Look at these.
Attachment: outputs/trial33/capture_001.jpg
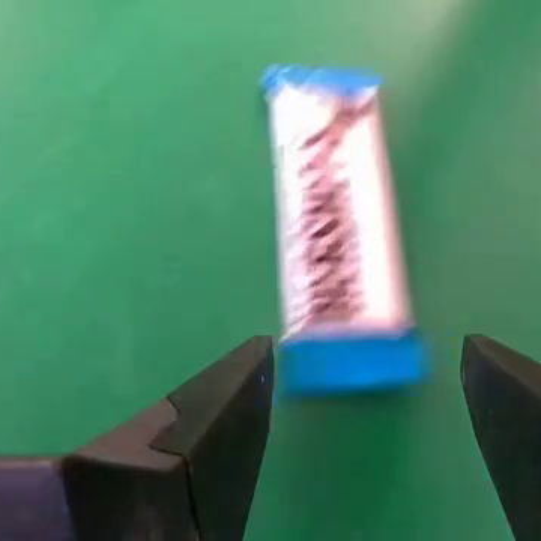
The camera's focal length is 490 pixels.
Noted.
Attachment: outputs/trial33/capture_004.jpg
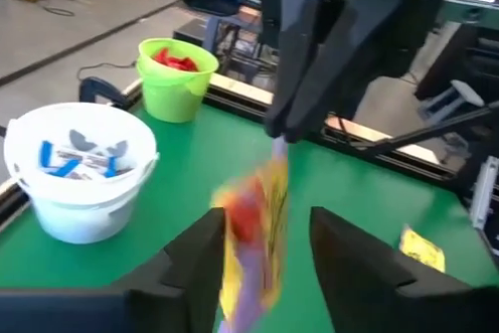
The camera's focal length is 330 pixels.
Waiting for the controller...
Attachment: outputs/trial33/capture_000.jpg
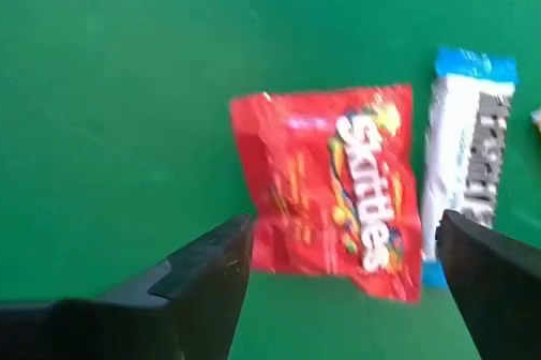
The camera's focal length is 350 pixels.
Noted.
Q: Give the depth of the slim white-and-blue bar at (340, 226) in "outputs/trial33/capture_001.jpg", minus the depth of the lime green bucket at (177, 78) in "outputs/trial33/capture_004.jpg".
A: -43.4 cm.
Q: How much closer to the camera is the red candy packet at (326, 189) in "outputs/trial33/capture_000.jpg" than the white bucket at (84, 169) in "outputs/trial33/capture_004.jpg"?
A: 26.5 cm.
